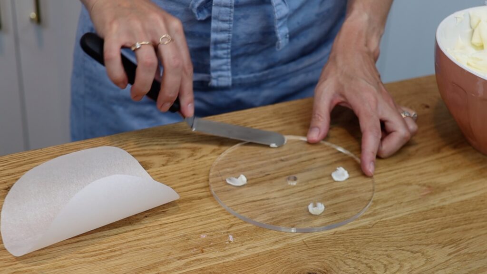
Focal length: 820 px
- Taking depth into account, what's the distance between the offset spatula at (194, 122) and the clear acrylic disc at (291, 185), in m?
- Roughly 0.126 meters.
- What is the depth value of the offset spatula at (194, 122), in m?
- Roughly 0.839 meters from the viewpoint.
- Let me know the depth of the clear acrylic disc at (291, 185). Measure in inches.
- 30.9 inches.
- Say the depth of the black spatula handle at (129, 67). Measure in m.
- Its depth is about 0.793 meters.
